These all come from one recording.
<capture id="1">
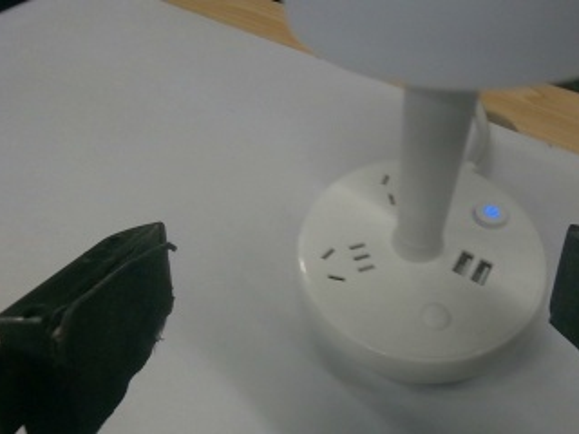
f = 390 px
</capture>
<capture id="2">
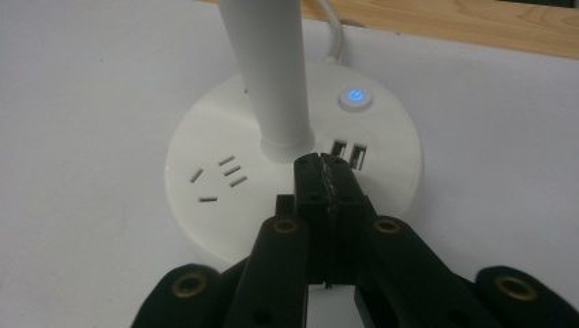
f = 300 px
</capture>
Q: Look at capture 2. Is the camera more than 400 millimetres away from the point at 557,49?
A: no
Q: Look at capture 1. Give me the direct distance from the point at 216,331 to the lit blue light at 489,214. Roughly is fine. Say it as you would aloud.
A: one hundred forty-seven millimetres
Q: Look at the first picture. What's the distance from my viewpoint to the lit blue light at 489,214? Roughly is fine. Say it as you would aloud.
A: one hundred eighty-two millimetres
